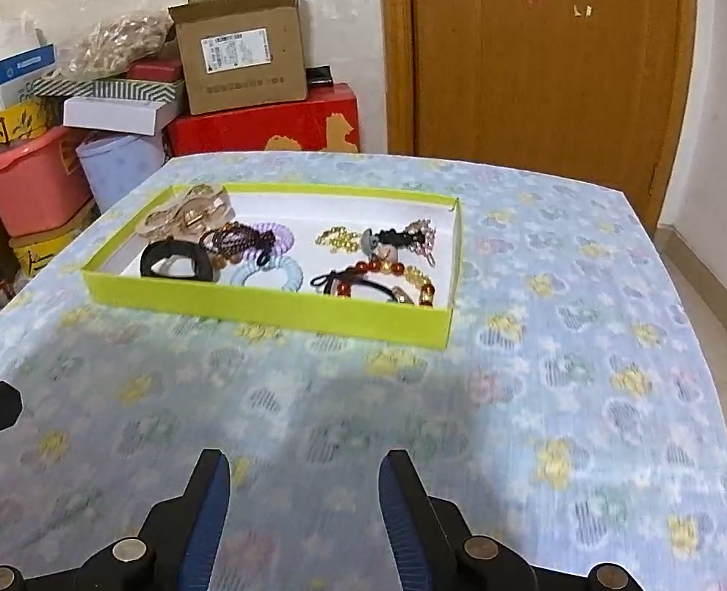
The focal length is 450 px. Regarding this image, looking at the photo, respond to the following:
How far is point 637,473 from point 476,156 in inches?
40.34

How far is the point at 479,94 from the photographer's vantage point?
3.294 ft

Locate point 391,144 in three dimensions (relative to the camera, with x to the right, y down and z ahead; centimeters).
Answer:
(7.8, -38.1, 110.0)

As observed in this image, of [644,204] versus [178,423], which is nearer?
[178,423]

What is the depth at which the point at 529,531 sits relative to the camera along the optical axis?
0.181m

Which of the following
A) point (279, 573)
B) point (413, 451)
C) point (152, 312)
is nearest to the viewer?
point (279, 573)

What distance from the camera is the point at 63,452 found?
0.208 m

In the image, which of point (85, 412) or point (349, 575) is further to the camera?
point (85, 412)

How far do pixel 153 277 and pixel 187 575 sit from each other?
0.882ft

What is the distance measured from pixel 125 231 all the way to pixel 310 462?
271mm

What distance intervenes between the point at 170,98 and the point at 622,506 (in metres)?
0.912

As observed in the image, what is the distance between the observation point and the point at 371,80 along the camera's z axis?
3.281ft

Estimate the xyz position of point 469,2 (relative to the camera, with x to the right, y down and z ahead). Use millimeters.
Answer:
(263, -671, 855)

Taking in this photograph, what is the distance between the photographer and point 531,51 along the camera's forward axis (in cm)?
93.6

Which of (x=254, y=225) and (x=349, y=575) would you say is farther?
(x=254, y=225)

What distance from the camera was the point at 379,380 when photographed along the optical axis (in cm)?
25.7

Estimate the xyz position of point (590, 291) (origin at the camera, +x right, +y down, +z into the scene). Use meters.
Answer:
(0.180, -0.007, 0.325)

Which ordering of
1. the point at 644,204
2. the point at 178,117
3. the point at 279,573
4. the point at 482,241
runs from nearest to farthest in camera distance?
1. the point at 279,573
2. the point at 482,241
3. the point at 178,117
4. the point at 644,204

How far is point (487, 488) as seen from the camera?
0.657 feet

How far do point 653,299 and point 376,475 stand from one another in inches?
10.74

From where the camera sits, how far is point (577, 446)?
0.218 meters

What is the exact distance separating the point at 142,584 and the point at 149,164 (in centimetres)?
90.8

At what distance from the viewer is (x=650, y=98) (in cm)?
101.3
